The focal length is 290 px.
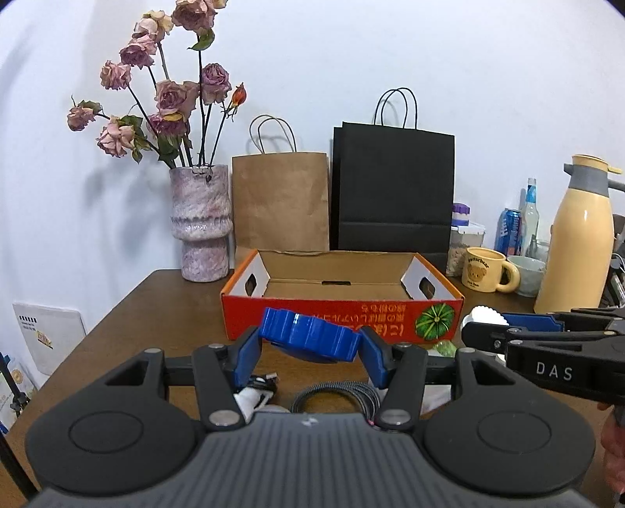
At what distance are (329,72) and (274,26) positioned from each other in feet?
0.61

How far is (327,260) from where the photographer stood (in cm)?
59.0

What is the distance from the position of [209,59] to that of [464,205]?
0.70 meters

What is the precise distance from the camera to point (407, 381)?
0.253ft

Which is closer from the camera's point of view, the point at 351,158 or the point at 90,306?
the point at 351,158

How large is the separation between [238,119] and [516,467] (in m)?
0.71

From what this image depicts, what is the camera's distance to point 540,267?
54.4cm

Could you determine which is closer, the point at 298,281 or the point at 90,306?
the point at 298,281

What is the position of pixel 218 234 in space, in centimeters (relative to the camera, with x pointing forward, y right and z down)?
(56.9, -18.5, -5.3)

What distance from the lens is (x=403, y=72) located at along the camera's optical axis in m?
0.59

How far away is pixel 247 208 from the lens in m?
0.62

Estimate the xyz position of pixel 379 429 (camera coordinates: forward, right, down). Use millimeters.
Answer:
(57, 16, 38)

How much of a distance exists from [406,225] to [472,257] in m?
0.17

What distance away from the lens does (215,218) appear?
1.846ft

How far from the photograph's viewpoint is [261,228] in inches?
24.50

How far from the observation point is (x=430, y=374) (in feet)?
0.32

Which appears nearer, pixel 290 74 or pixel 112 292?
pixel 290 74

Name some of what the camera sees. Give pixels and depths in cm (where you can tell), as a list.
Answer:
- brown bag (281, 203): 60.8 cm
- brown table (155, 312): 45.5 cm
- flower vase (201, 222): 54.6 cm
- white tube (249, 397): 25.6 cm
- braided cable (336, 394)
- red cardboard box (336, 316)
